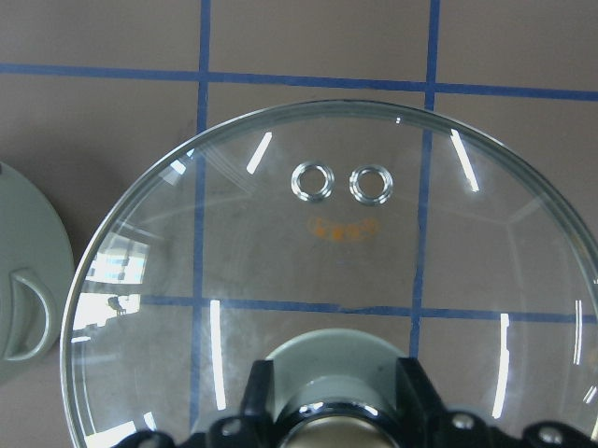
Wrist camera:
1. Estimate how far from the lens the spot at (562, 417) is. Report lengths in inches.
The spot at (562, 417) lies at roughly 12.7 inches from the camera.
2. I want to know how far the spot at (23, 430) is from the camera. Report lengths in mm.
The range from the camera to the spot at (23, 430) is 477 millimeters.
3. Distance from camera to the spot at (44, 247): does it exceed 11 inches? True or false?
True.
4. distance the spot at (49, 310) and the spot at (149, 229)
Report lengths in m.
The real-world distance between the spot at (49, 310) and the spot at (149, 229) is approximately 0.247 meters.
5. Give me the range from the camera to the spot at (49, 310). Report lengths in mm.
The camera is separated from the spot at (49, 310) by 386 millimeters.
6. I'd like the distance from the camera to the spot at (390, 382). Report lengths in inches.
Seen from the camera, the spot at (390, 382) lies at a depth of 5.8 inches.
